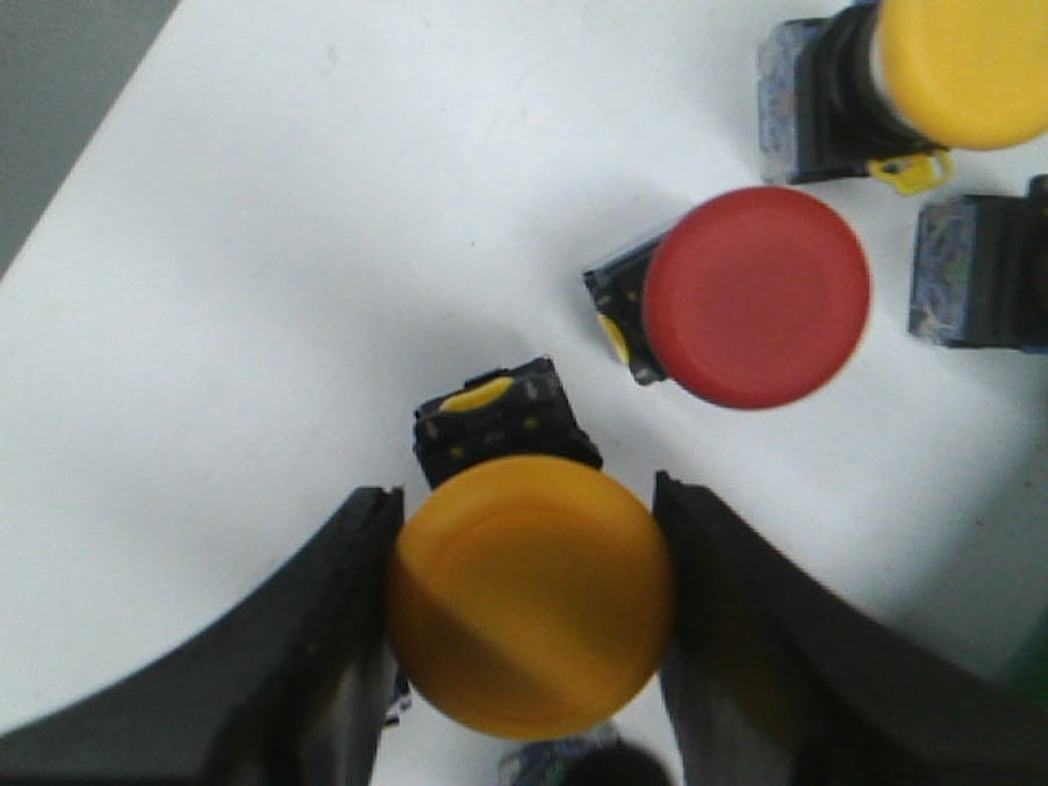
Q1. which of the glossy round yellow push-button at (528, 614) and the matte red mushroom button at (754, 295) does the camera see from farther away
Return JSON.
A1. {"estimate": "matte red mushroom button"}

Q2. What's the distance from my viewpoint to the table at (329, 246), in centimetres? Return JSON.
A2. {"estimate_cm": 20.2}

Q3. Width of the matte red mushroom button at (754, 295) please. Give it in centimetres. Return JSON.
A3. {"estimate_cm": 3.7}

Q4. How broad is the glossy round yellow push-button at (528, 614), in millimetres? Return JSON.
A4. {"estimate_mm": 38}

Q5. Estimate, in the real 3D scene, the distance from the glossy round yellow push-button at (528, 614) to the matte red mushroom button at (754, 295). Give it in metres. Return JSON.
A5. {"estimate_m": 0.064}

